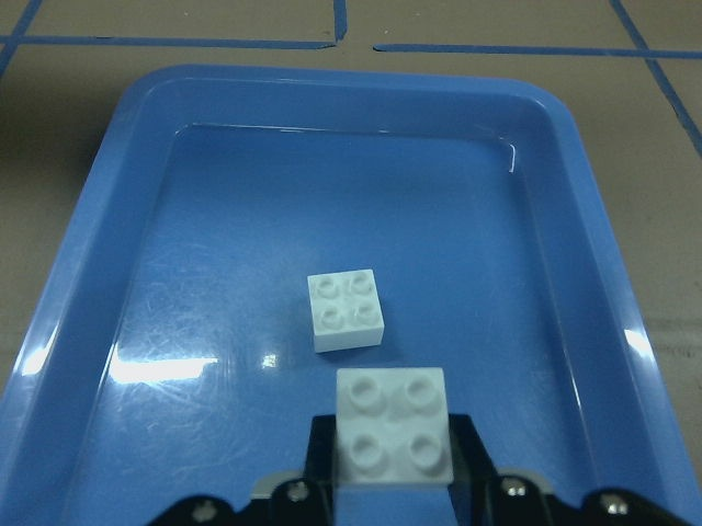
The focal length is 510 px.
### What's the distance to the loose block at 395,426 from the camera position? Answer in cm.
It's about 14.5 cm away.

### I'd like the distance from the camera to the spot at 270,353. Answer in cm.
It's about 24.2 cm away.

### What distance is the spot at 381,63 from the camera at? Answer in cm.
Somewhere near 37.6 cm.

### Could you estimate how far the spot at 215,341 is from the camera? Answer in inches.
Close to 9.6 in.

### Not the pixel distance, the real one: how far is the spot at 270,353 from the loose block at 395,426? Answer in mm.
~109 mm

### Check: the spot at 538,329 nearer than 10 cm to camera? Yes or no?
no

